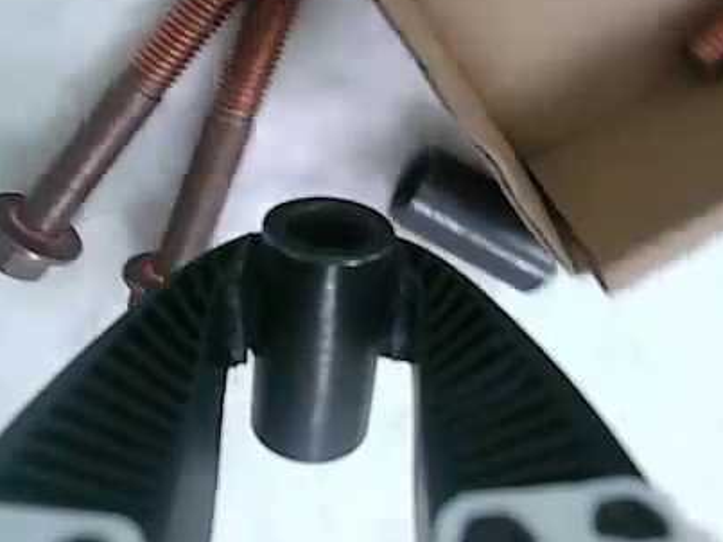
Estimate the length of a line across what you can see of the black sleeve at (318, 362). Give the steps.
Actual span: about 4.2 cm
Edge pixels: (305, 462), (340, 199)
Span in the image = sqrt((340 - 305)^2 + (462 - 199)^2) = 265 px
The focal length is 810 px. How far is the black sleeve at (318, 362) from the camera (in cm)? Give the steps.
Depth = focal length * actual span / span in the image = 810 * 4.2 / 265 = 12.8 cm
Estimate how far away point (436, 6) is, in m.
0.158
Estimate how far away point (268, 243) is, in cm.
11.5
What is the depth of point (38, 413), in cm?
9.2
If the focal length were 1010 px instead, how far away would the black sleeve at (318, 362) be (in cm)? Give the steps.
Depth = focal length * actual span / span in the image = 1010 * 4.2 / 265 = 16.0 cm
